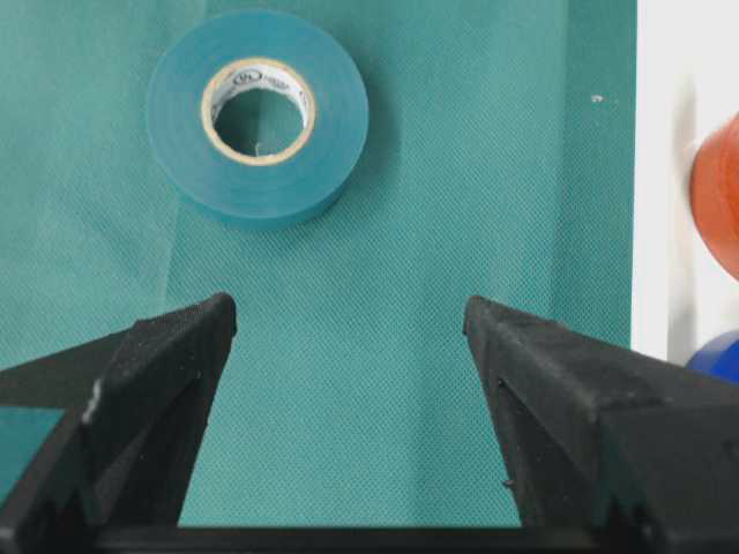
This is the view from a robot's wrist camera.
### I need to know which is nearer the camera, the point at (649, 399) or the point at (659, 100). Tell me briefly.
the point at (649, 399)

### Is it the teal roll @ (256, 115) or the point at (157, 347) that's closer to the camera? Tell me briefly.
The point at (157, 347) is the nearer one.

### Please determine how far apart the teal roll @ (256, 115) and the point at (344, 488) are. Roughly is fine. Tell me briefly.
Looks like 0.13m.

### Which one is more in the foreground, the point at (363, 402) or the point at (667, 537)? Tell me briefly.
Looks like the point at (667, 537).

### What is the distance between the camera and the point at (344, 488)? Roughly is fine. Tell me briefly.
Depth: 0.25m.

